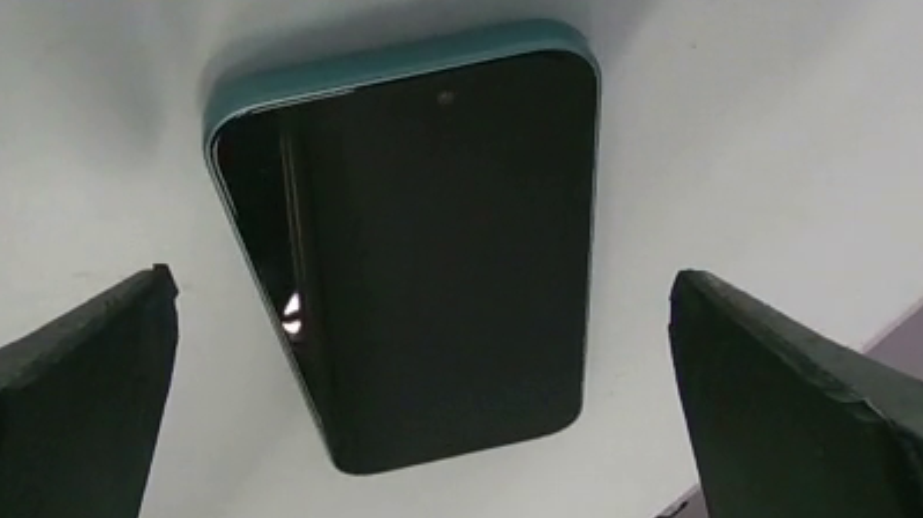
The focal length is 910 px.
Robot, how far forward along the tool axis is the phone from your fingertips? Answer: 2.5 cm.
Looking at the image, how far left or right of the fingertips is the phone? Answer: Left 0.3 cm.
